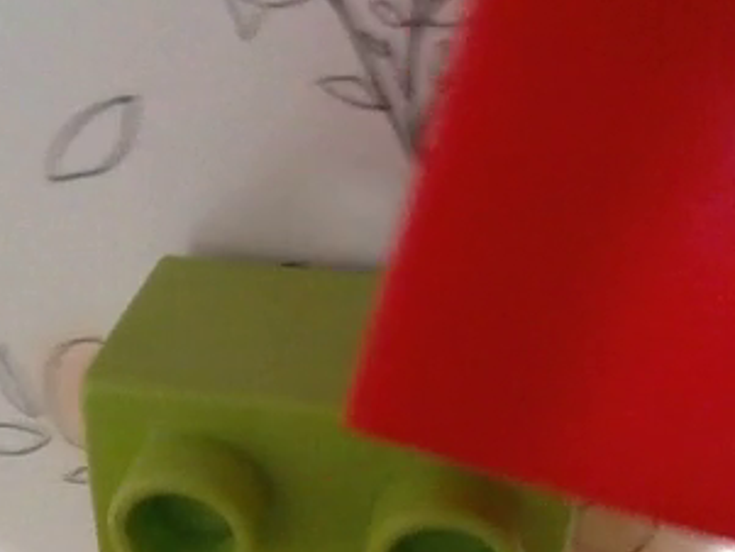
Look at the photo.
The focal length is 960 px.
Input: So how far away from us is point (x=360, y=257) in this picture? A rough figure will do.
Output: 7 centimetres
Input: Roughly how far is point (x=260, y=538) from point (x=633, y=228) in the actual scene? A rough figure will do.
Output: 4 centimetres
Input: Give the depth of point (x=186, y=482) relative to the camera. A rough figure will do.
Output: 6 centimetres
